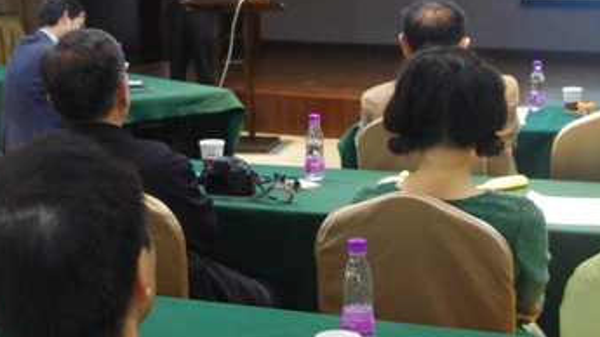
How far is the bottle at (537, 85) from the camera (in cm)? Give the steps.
Endpoints: (537, 60), (536, 109)
Real size ≈ 19.9 cm
Size in the image = √((537 - 536)² + (109 - 60)²) = 49 px
Focal length ≈ 1300 px
Depth = focal length · real size / size in the image = 1300 · 19.9 / 49 = 528.0 cm
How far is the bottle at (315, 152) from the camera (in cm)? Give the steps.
Endpoints: (315, 112), (314, 184)
Real size ≈ 21.3 cm
Size in the image = √((315 - 314)² + (184 - 112)²) = 72 px
Depth = focal length · real size / size in the image = 1300 · 21.3 / 72 = 384.6 cm
